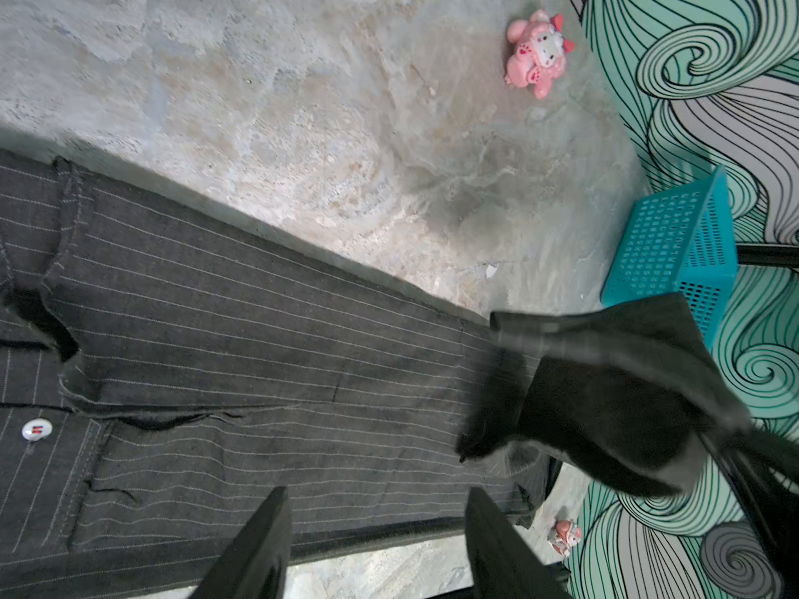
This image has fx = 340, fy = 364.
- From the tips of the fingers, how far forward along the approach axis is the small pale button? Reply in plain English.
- Looking down the gripper's axis, the fingertips are behind the small pale button by 3 inches.
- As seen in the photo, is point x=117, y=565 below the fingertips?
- Yes.
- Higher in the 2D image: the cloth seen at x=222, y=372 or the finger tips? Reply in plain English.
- The cloth seen at x=222, y=372 is higher in the 2D image.
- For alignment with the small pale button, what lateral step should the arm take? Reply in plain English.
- The lateral shift required before the jaws line up with the small pale button is 7 inches to the left.
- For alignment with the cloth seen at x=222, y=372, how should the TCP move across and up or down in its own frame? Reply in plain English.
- To line the gripper up with the cloth seen at x=222, y=372 in its own frame, it should move 4 inches to the left and 2 inches down.
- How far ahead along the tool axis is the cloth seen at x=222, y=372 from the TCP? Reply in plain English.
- The axial distance from the jaws to the cloth seen at x=222, y=372 is 5 inches.
